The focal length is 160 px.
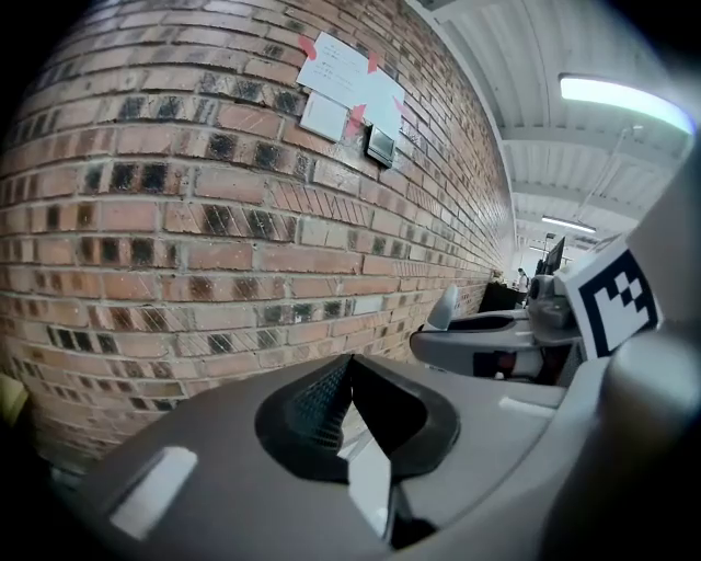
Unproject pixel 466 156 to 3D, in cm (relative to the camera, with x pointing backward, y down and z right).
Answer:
(-65.8, -65.6, 61.3)

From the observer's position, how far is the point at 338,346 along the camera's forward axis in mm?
471

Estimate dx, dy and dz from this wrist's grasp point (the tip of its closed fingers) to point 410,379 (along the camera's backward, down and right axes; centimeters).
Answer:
(4.0, -0.5, 2.0)

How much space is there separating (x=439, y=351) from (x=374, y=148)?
42.8 cm

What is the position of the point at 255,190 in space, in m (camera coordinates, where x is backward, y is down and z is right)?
(-0.241, -0.152, -0.165)

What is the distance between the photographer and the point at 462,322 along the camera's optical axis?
6.20 inches

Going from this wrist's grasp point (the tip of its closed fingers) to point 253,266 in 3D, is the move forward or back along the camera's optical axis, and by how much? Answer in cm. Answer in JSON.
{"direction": "forward", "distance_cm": 16.9}

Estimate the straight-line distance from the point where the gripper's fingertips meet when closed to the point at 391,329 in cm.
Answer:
54.6

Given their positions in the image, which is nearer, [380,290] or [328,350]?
[328,350]

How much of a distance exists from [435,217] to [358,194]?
0.391 m

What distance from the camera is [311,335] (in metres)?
0.401

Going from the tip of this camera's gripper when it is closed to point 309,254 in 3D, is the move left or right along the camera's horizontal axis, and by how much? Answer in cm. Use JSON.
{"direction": "left", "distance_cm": 9.6}

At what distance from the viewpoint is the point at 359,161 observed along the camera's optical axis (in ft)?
1.109

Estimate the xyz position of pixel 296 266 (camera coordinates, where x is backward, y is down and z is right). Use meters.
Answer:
(-0.330, -0.024, -0.114)

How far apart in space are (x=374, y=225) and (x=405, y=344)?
592mm

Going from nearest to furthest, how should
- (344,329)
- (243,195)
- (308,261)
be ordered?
(243,195) < (308,261) < (344,329)

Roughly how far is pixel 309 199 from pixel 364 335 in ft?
1.406

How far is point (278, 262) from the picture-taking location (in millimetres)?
306

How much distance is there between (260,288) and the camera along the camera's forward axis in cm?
29.7

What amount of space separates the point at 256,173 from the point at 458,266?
1.058 metres

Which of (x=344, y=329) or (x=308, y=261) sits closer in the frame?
(x=308, y=261)

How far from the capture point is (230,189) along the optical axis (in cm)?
21.7

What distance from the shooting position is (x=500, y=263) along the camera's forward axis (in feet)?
7.625

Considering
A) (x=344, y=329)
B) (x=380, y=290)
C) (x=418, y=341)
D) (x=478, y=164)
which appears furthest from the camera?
(x=478, y=164)

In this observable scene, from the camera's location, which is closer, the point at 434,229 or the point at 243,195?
the point at 243,195

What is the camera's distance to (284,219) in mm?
286

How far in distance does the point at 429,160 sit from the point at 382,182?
281mm
